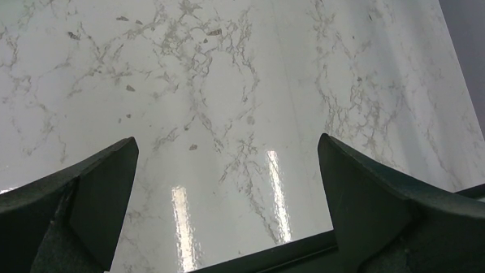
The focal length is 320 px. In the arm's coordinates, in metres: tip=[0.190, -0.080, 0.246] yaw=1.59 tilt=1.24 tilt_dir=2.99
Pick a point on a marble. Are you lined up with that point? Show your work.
Marble: at (222, 36)
Going straight down, the gripper lands at: (134, 182)
Gap right in the picture ≈ 0.104 m
Gap up in the picture ≈ 0.207 m
Picture right, in the arm's axes = (cos(yaw), sin(yaw)) = (cos(1.59), sin(1.59)) = (-0.019, 1.000)
Picture up, in the arm's axes = (-sin(yaw), cos(yaw)) = (-1.000, -0.019)
Move = gap right × picture right + gap up × picture up = 0.104 × (-0.019, 1.000) + 0.207 × (-1.000, -0.019) = (-0.209, 0.100) m
Goal = tip + move = (0.190, -0.080) + (-0.209, 0.100) = (-0.019, 0.020) m
Length of the move = √((-0.209)² + 0.100²) = 0.232 m
Lined up (within 0.02 m)? 0.232 ≥ 0.02, so no
